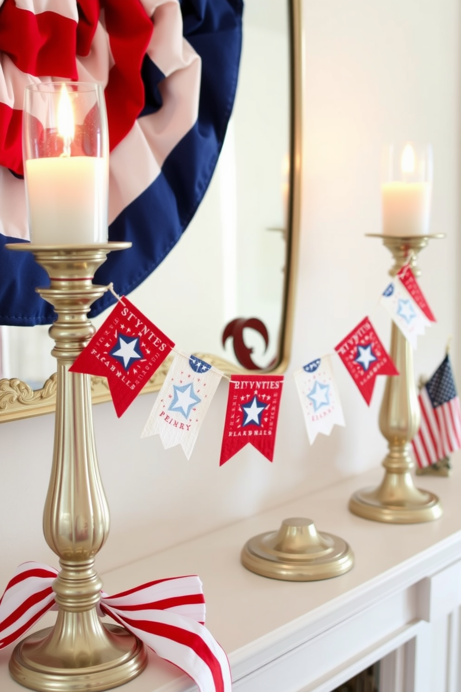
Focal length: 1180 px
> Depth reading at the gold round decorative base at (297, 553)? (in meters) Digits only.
1.395
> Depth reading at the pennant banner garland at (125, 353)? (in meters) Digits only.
1.143
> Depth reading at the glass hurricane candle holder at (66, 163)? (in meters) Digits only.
1.059
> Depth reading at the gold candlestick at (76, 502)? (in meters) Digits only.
1.115
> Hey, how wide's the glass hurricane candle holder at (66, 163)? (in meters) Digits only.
0.075
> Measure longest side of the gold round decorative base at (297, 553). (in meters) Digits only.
0.131
